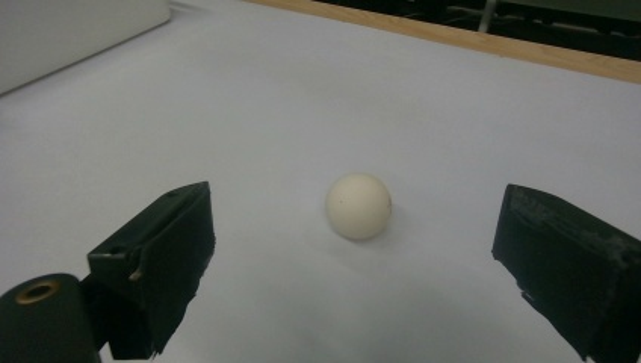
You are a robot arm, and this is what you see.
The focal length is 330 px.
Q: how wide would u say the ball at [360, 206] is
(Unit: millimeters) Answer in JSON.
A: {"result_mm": 39}
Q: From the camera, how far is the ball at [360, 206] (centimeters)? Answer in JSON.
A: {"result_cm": 18.6}
